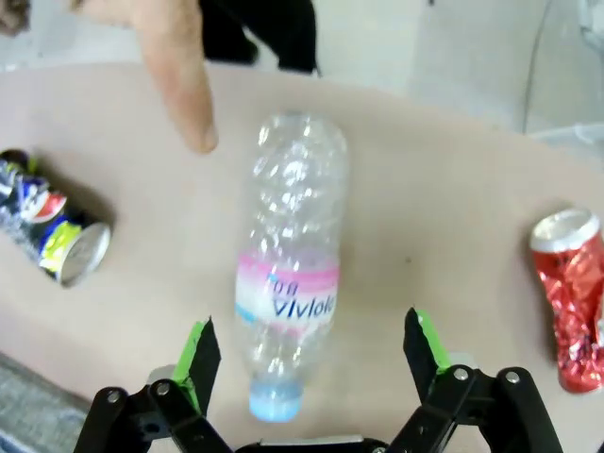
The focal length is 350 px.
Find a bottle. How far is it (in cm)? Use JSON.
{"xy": [290, 283], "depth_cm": 15.7}
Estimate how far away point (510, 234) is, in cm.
19.5
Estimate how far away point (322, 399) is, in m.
0.221
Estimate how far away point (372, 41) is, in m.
0.963
